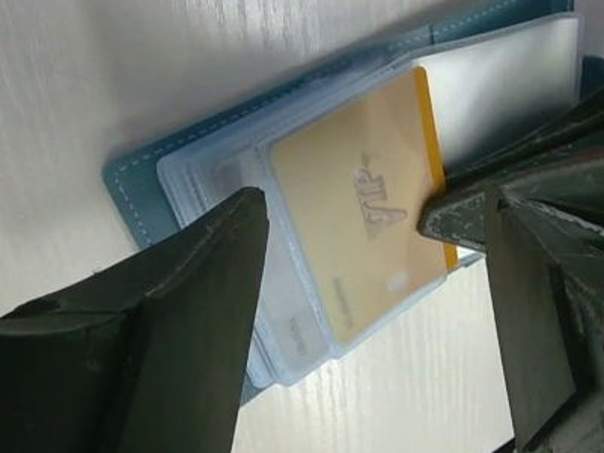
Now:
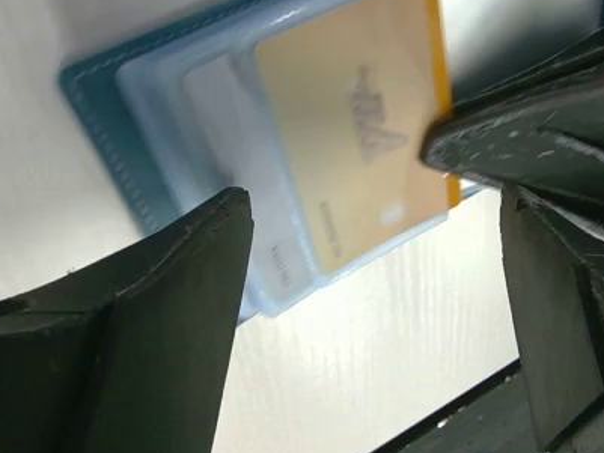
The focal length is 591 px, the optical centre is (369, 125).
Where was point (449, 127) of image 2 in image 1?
[443, 200]
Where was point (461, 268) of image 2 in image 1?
[465, 336]
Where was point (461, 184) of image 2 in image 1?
[458, 252]
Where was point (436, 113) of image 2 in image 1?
[431, 189]
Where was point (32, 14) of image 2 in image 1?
[81, 117]
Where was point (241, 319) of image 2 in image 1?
[257, 387]
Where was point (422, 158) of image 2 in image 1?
[420, 229]
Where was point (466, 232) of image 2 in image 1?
[466, 300]
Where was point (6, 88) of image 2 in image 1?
[55, 182]
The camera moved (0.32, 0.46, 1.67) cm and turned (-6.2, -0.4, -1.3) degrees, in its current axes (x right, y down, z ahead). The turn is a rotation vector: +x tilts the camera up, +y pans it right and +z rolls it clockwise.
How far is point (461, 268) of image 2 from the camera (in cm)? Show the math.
Match in image 1: (465, 336)
Lens distortion: small
With the camera's turn undone = (465, 336) rotated by (6.2, 0.4, 1.3) degrees = (462, 269)
Shift in x = 462 − 461 = 1 px, too small to triangulate
Depth ≈ 25.2 cm
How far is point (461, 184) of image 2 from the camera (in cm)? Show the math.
Match in image 1: (458, 252)
Lens distortion: small
With the camera's turn undone = (458, 252) rotated by (6.2, 0.4, 1.3) degrees = (459, 188)
Shift in y = 188 − 184 = 4 px, too small to triangulate
Depth ≈ 20.4 cm
